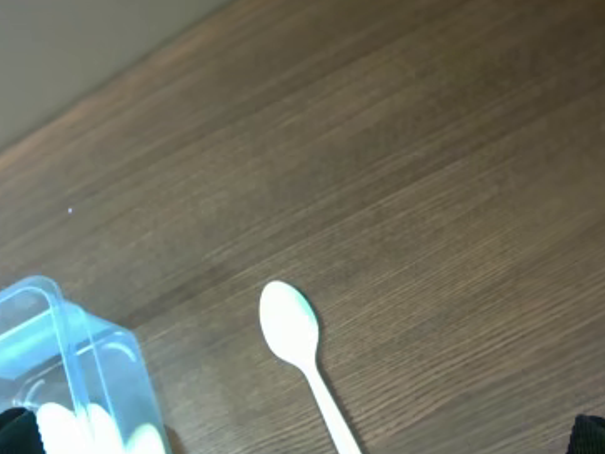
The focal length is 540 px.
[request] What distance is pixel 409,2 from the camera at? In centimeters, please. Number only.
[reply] 44.5
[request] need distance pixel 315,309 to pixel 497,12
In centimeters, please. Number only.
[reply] 26.7
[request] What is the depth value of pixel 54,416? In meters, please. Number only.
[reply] 0.374
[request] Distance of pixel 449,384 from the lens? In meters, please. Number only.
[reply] 0.327
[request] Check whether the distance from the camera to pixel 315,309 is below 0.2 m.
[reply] No
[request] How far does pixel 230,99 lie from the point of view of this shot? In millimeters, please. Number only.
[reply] 458
